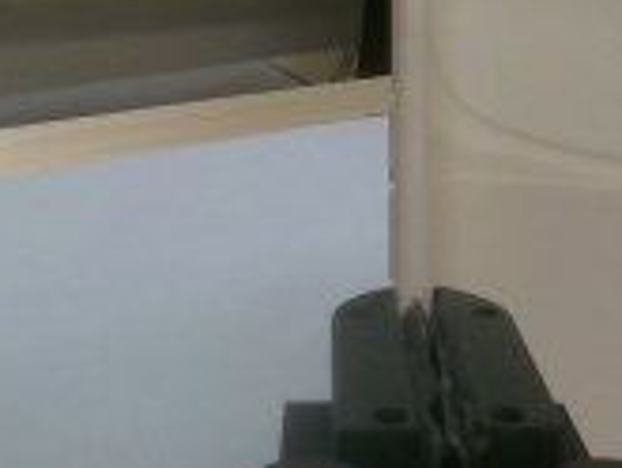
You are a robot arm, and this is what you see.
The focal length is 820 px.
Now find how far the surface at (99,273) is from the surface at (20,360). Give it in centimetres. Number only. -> 6.1
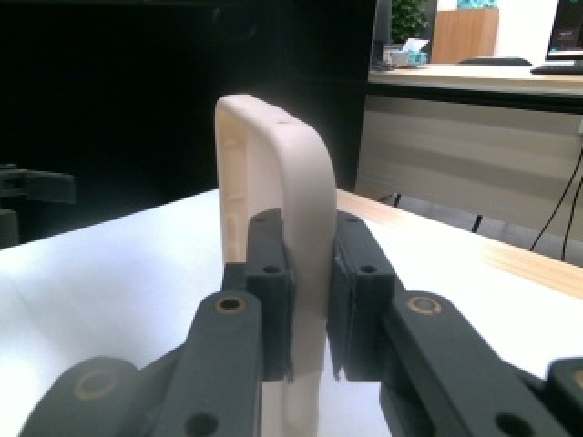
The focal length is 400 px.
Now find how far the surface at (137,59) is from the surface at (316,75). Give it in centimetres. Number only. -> 61.6
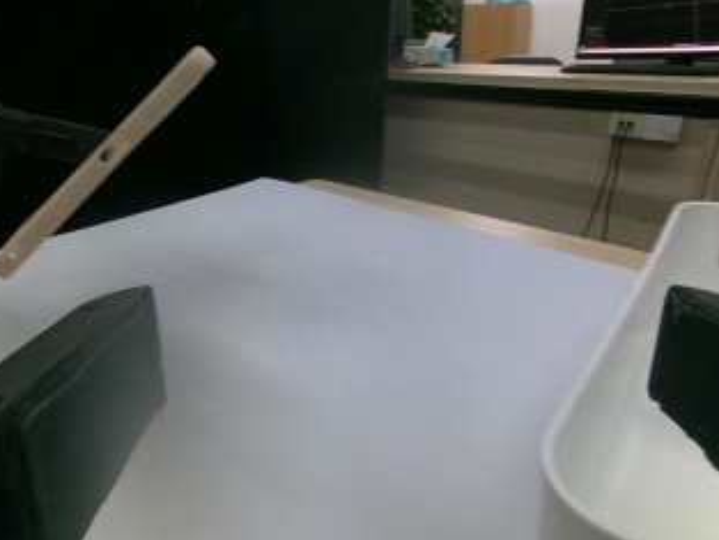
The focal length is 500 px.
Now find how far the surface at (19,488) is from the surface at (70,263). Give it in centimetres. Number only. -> 49.4
